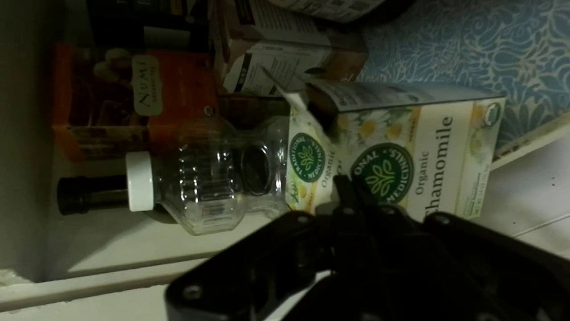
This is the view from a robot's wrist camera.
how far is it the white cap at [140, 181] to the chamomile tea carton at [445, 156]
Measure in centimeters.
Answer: About 18.4 centimeters.
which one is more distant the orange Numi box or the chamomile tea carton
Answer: The orange Numi box.
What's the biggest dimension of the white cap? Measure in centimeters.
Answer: About 3.9 centimeters.
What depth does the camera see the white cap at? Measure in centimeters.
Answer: About 20.7 centimeters.
